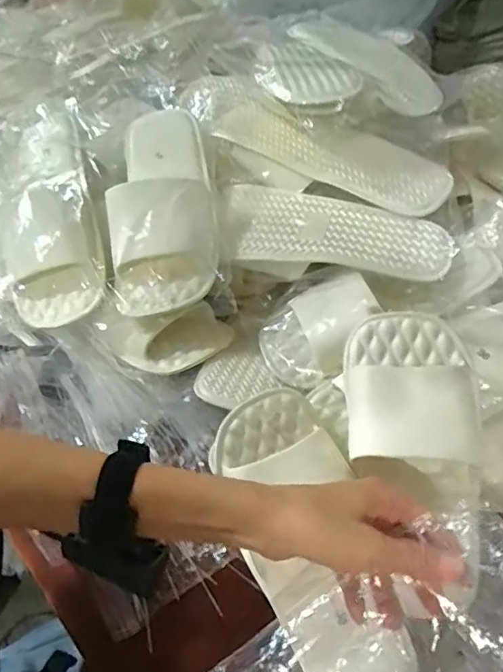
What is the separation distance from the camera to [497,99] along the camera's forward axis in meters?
0.719

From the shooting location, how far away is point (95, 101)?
64.2 centimetres

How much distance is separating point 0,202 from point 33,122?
5.23 inches

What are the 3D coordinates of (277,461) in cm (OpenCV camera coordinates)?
(2.0, 9.8, 42.2)

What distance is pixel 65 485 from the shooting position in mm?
320

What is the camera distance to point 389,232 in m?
0.539

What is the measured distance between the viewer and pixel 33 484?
1.048ft

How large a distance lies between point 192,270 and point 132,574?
0.289m

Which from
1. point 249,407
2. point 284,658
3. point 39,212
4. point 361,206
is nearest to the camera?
point 284,658

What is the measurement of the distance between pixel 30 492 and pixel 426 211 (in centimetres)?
44.1

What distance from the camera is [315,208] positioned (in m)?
0.564

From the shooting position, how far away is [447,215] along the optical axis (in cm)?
55.2

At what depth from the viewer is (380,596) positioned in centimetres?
34.5

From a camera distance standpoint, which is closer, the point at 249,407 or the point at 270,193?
the point at 249,407

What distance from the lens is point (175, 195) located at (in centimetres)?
52.6

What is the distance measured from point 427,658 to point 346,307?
10.74 inches

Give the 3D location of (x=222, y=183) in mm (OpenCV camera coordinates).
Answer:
(-34, -177, 631)

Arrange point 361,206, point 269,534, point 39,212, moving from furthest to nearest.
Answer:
point 361,206 > point 39,212 > point 269,534

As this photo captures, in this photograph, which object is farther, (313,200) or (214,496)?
(313,200)

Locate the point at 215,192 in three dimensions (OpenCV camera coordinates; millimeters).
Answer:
(-39, -154, 583)

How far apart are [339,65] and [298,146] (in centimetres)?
9.0

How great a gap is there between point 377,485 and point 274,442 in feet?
0.401

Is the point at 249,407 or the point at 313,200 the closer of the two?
the point at 249,407
